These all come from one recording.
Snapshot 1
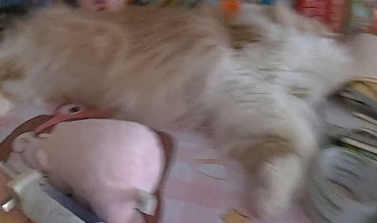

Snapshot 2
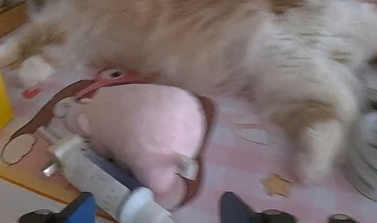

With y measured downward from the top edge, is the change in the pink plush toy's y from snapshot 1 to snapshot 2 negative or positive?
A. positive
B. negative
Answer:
B.
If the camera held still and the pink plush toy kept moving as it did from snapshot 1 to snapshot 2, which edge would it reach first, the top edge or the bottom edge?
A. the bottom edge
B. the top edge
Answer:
B.
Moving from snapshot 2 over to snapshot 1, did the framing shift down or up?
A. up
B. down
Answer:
A.
